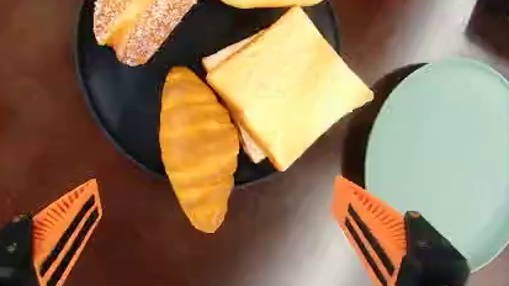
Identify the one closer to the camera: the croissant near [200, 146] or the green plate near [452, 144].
croissant
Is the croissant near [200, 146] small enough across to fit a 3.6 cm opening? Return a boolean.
False
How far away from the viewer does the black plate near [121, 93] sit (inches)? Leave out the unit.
10.4
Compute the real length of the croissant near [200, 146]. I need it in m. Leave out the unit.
0.125
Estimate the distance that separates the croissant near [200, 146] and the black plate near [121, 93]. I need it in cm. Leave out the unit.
9.1
